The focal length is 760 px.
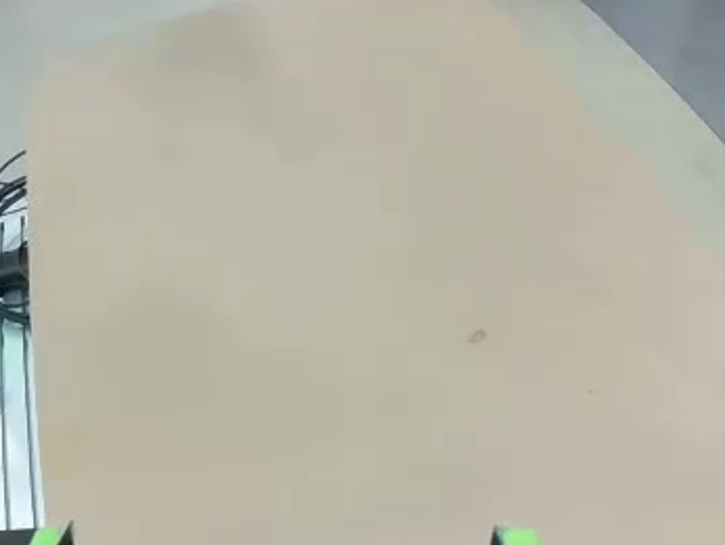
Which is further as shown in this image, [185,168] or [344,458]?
[185,168]

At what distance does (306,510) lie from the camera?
497mm

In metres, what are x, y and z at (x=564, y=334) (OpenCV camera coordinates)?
(0.162, 0.047, 0.581)

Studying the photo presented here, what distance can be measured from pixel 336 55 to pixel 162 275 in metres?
0.361

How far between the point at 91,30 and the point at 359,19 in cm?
207.7

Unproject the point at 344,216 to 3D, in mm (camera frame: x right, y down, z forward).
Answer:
(-15, -50, 674)

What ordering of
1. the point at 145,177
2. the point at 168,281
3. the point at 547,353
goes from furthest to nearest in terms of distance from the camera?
the point at 145,177 → the point at 168,281 → the point at 547,353

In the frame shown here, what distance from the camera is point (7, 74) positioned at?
2464 mm

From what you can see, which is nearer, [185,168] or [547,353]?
[547,353]

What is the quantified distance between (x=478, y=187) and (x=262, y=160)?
0.696 ft

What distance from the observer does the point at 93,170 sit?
73.9 centimetres

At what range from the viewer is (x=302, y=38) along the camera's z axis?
87.3 cm

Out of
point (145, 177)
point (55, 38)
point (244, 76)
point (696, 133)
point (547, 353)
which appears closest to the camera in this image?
point (547, 353)

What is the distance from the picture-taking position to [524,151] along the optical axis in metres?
0.723

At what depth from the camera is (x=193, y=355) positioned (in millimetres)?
581

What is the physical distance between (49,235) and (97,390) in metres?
0.199

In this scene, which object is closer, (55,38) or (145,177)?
(145,177)

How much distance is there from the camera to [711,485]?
494mm

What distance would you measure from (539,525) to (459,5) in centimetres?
66.1

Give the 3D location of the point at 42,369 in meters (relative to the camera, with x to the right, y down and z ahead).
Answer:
(-0.266, 0.080, 0.581)

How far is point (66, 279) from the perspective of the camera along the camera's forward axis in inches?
25.36

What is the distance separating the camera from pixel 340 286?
621 mm

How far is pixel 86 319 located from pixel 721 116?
2.119 meters
